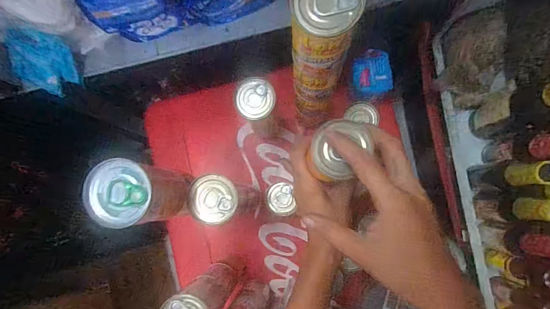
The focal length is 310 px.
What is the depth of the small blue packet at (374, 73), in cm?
48.7
